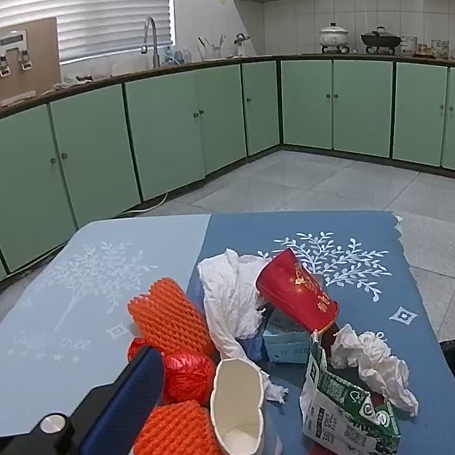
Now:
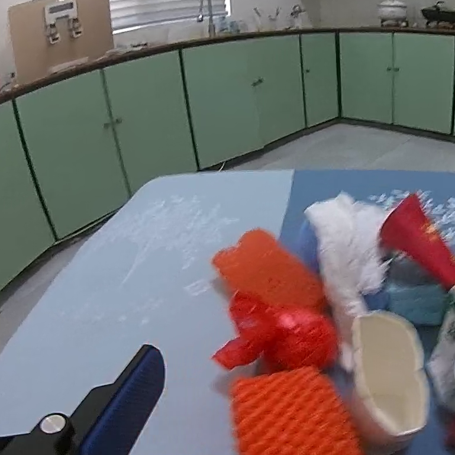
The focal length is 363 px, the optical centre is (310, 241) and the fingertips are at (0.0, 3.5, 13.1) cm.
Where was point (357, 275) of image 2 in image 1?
[237, 323]
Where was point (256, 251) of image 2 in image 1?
[163, 299]
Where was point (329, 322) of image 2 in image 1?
[212, 363]
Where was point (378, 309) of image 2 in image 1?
[255, 351]
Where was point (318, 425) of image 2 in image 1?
[187, 447]
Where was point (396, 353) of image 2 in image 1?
[246, 393]
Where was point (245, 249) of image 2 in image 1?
[154, 298]
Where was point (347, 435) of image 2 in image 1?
out of view
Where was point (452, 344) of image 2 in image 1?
[313, 382]
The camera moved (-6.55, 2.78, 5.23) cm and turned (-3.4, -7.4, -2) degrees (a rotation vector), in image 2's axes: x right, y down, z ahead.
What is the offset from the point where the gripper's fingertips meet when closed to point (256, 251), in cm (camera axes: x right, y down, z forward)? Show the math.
Same point in image 1: (163, 299)
Lens distortion: too large to triangulate
Estimated depth ≈ 35.6 cm
Right of the camera = (x - centre x) * depth / focal length = (256 - 310) * 35.6 / 363 = -5.3 cm
Down from the camera = (y - centre y) * depth / focal length = (251 - 241) * 35.6 / 363 = 1.0 cm
From the fingertips = (right, down, depth) - fingertips = (-5.3, 1.0, 35.6) - (0.0, 3.5, 13.1) = (-5.3, -2.5, 22.5) cm
Between the fingers? no
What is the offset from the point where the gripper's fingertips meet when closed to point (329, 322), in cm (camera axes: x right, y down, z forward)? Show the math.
Same point in image 1: (212, 363)
Lens distortion: too large to triangulate
Estimated depth ≈ 26.6 cm
Right of the camera = (x - centre x) * depth / focal length = (329 - 310) * 26.6 / 363 = 1.4 cm
Down from the camera = (y - centre y) * depth / focal length = (322 - 241) * 26.6 / 363 = 5.9 cm
From the fingertips = (right, down, depth) - fingertips = (1.4, 5.9, 26.6) - (0.0, 3.5, 13.1) = (1.4, 2.4, 13.5) cm
Between the fingers? no
